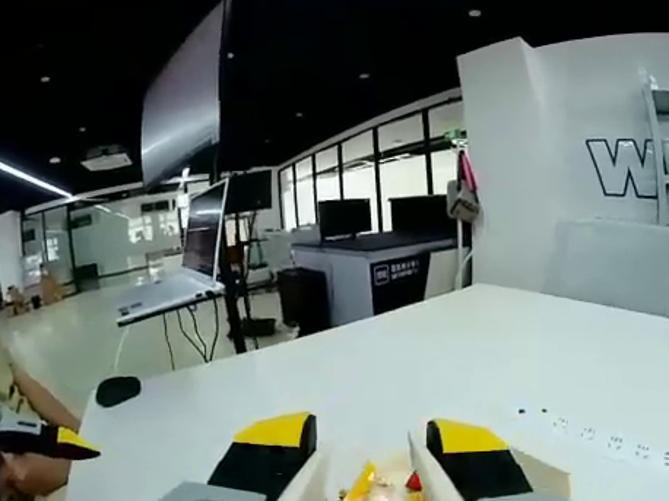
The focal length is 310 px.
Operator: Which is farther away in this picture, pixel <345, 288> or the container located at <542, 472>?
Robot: pixel <345, 288>
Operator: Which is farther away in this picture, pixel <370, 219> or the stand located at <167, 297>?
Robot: pixel <370, 219>
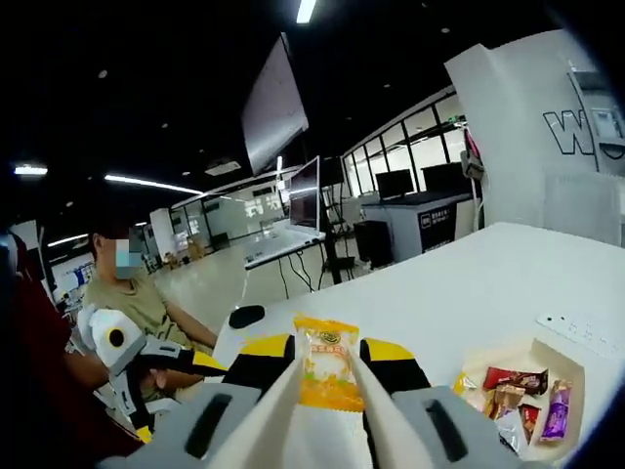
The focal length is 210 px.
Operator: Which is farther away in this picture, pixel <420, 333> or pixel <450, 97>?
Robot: pixel <450, 97>
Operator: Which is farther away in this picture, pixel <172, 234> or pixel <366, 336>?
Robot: pixel <172, 234>
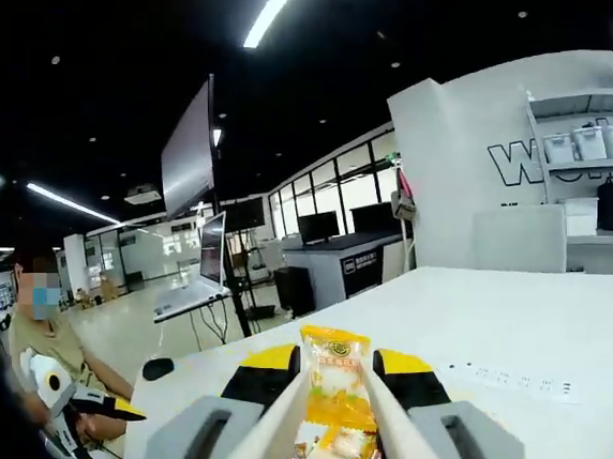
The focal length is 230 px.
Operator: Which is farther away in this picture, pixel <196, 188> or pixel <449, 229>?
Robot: pixel <449, 229>
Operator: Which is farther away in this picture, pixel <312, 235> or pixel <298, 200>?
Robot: pixel <298, 200>
